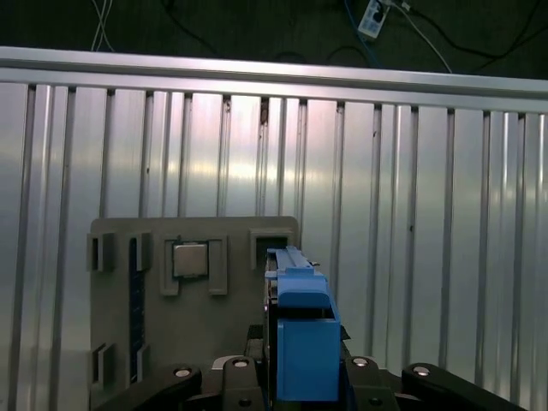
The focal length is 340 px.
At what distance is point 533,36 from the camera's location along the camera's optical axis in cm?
125.9

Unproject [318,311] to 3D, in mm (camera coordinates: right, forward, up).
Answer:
(17, 121, -36)

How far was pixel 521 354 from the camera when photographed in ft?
1.178

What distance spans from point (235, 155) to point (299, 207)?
0.086m

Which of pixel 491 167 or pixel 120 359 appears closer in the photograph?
pixel 120 359

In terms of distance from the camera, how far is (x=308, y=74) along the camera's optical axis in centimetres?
35.7

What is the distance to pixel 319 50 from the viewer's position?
3.933 feet

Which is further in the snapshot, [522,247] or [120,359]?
[522,247]

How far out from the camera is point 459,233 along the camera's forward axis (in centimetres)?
36.1

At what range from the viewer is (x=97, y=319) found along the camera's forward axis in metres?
0.334

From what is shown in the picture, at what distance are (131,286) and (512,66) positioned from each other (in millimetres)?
1513

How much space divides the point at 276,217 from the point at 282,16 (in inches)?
43.13

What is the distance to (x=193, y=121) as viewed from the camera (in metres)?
0.353

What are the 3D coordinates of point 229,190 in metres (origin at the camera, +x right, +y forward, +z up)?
(-0.043, 0.352, 0.019)

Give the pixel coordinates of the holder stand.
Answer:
(197, 334)

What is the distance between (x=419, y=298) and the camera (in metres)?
0.356

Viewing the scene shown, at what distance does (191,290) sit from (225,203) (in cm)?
9.4

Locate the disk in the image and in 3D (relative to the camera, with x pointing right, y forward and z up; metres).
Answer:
[300,342], at (0.010, 0.115, -0.045)

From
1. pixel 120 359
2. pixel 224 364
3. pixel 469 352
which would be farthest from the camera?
pixel 469 352
